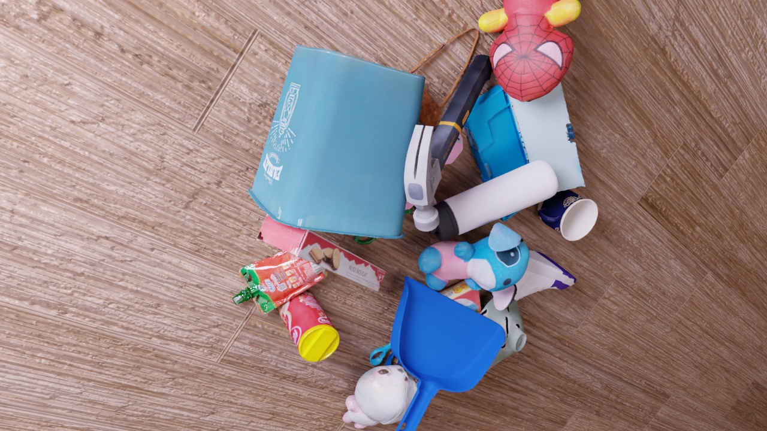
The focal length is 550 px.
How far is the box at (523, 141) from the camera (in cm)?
97.5
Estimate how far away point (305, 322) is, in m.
0.87
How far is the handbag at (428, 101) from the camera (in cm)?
86.3
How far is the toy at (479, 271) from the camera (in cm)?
97.9
